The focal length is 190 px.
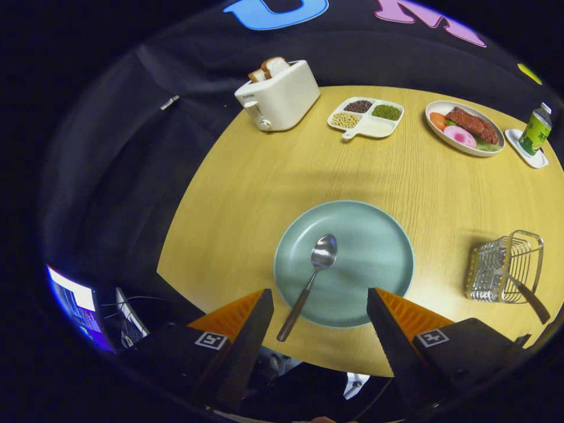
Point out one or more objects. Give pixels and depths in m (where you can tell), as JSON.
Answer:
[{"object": "dark-handled utensil", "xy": [531, 298]}, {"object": "wire cutlery holder", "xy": [504, 267]}, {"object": "spoon", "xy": [309, 282], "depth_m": 0.256}, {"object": "table", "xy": [246, 194], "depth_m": 0.410}, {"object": "plate", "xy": [379, 252], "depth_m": 0.239}]

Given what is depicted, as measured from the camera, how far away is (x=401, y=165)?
292mm

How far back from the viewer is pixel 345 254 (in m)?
0.260

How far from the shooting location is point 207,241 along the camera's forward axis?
394 mm

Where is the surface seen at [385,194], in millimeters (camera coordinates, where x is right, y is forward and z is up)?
(167, 282, 35)

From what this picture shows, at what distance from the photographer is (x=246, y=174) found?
17.55 inches

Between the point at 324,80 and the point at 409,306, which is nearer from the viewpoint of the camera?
the point at 409,306

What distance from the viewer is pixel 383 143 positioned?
1.089 feet

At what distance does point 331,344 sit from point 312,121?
558 mm

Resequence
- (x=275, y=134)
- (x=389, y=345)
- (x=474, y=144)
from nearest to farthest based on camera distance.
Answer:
(x=389, y=345) → (x=474, y=144) → (x=275, y=134)

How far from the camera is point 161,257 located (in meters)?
0.453

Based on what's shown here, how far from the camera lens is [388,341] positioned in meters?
0.071

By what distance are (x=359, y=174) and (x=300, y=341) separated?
340 millimetres

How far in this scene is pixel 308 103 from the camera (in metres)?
0.462

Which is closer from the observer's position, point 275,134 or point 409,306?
point 409,306

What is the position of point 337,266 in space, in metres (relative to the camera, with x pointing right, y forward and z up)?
(0.077, 0.257, -0.091)

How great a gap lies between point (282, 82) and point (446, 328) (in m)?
0.510

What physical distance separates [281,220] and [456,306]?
0.329 metres
